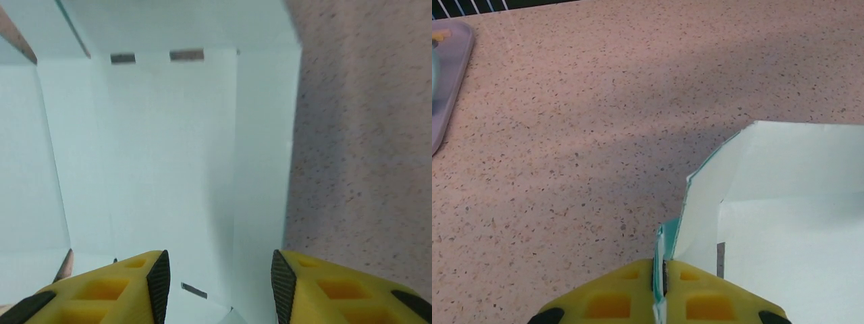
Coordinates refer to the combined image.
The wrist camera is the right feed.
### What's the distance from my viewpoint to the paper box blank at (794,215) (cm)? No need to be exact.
14cm

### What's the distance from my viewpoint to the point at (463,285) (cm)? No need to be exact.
21cm

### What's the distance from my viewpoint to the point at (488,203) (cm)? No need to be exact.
25cm

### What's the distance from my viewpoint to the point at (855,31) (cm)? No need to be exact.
38cm

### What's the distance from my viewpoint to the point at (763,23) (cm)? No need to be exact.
39cm

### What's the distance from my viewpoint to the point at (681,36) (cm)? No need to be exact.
38cm

